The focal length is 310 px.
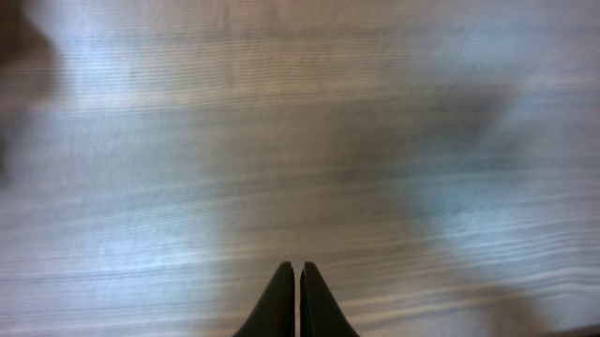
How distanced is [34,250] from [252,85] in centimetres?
24.1

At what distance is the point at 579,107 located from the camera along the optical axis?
1.004 ft

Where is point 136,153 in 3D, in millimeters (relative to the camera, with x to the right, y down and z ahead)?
(-137, -14, 253)

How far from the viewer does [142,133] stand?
0.25 m

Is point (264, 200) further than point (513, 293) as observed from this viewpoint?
No

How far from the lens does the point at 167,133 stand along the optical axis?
25.2 centimetres

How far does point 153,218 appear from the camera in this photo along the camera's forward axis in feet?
0.90

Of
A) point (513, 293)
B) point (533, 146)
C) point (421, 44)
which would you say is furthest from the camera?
point (513, 293)

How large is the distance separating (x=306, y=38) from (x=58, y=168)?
22.9 centimetres

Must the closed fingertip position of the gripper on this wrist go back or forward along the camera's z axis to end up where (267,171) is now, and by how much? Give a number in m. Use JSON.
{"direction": "forward", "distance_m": 0.181}

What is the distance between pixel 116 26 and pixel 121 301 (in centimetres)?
24.9

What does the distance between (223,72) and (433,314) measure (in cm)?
35.8

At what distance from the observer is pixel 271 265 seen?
12.11 inches

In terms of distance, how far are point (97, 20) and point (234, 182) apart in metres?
0.16

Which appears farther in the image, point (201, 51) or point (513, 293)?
point (513, 293)

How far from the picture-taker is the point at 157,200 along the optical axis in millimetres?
269

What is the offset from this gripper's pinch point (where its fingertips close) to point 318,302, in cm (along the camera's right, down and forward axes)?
(0.5, -0.4, -2.8)

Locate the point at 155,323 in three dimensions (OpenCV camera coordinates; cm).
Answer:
(-14.8, 15.8, 30.8)

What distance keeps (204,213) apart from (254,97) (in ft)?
0.38

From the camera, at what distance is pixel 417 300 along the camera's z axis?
354mm

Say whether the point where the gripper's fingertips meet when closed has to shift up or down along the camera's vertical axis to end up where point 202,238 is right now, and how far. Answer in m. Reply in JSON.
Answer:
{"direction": "down", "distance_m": 0.031}

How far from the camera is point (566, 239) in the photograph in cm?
36.1

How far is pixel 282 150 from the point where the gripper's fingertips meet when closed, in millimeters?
185

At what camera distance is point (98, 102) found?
0.24 meters

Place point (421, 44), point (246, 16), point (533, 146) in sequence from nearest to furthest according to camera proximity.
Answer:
1. point (246, 16)
2. point (421, 44)
3. point (533, 146)

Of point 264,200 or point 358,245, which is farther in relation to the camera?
point 358,245

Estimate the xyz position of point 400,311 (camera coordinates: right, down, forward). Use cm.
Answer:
(11.8, 16.7, 35.5)
